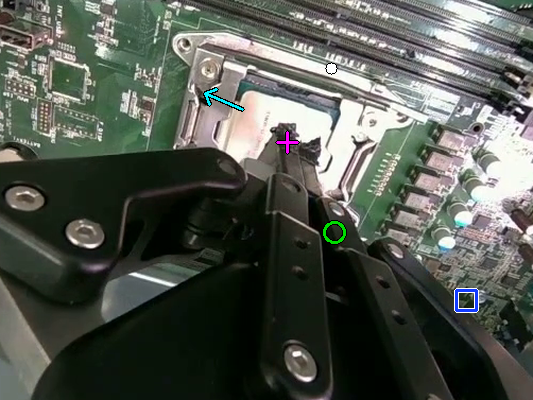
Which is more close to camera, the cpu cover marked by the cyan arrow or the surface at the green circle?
the surface at the green circle

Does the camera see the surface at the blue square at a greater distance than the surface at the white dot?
yes

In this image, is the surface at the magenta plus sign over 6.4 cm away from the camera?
yes

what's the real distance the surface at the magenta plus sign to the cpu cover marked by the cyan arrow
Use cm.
4.5 cm

